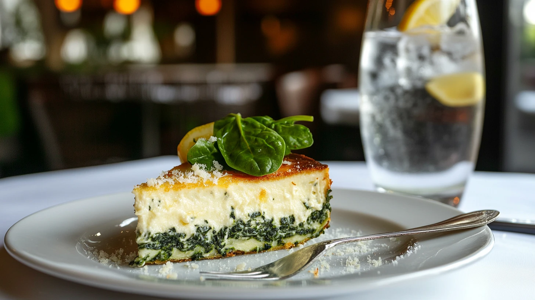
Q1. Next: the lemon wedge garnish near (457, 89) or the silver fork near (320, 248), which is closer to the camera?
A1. The silver fork.

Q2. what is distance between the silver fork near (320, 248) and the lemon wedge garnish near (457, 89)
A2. Around 19.3cm.

